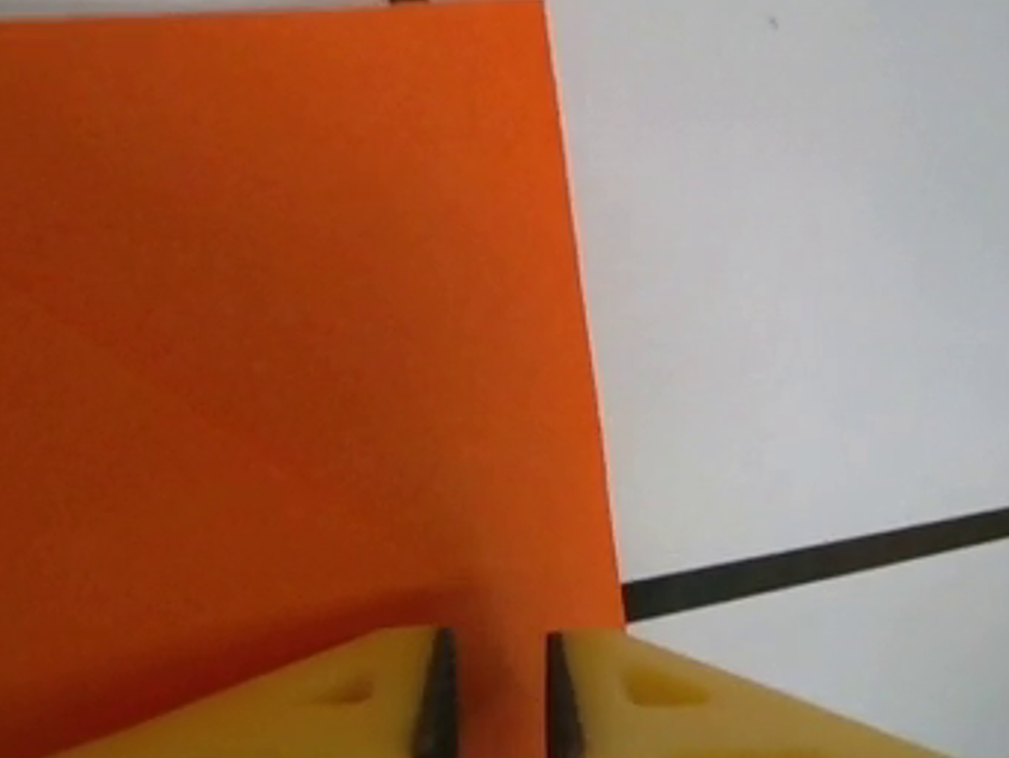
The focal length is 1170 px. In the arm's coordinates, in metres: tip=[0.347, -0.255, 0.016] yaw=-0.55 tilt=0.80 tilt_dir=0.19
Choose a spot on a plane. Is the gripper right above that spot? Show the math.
Plane: at (137, 339)
Where the gripper would land: (476, 671)
Gap right in the image: about -0.029 m
Gap up in the image: about 0.028 m
Image right, in the arm's axes = (cos(yaw), sin(yaw)) = (cos(-0.55), sin(-0.55)) = (0.853, -0.523)
Image up, in the arm's axes = (-sin(yaw), cos(yaw)) = (0.523, 0.853)
Move = gap right * image right + gap up * image up = -0.029 * (0.853, -0.523) + 0.028 * (0.523, 0.853) = (-0.010, 0.039) m
New position = tip + move = (0.347, -0.255) + (-0.010, 0.039) = (0.337, -0.216) m
Distance to move = sqrt((-0.010)^2 + 0.039^2) = 0.040 m
Lined up (within 0.02 m)? 0.040 >= 0.02, so no
